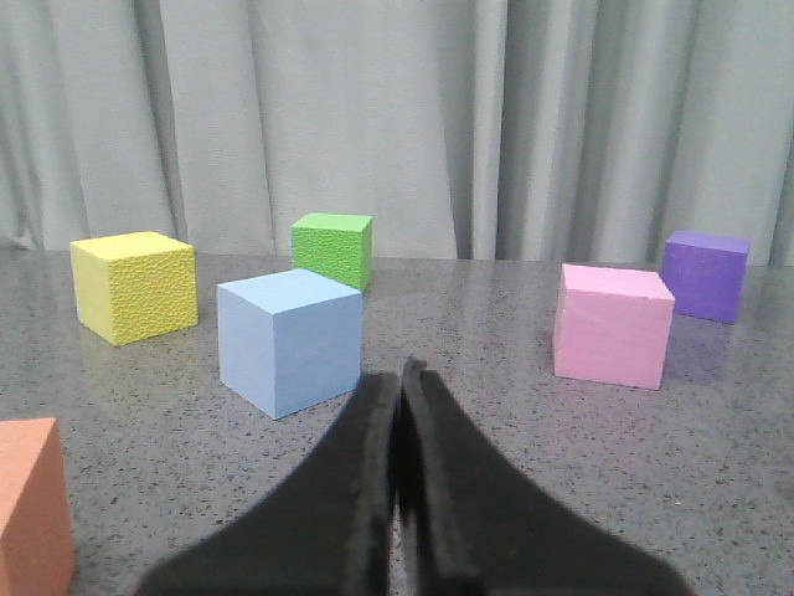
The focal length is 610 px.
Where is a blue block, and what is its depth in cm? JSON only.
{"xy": [290, 325], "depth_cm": 31.8}
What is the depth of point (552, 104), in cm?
63.5
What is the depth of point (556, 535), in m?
0.065
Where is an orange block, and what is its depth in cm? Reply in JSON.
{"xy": [37, 545], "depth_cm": 18.0}
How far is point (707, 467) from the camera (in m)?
0.300
